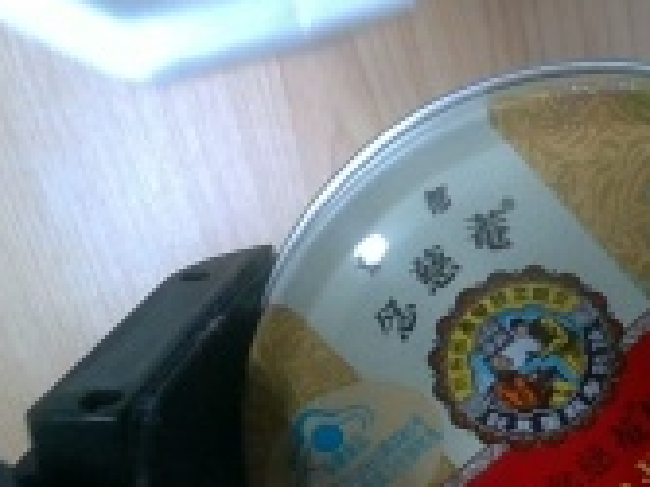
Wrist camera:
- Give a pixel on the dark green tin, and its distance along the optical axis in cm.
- I can't answer that: there isn't a dark green tin in the photo.
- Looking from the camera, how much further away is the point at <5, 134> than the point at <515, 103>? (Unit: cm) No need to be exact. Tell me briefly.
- Just about 18 centimetres.
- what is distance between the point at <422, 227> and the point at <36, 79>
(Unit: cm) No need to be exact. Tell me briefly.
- Straight line: 20 centimetres.
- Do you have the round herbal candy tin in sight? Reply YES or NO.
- YES
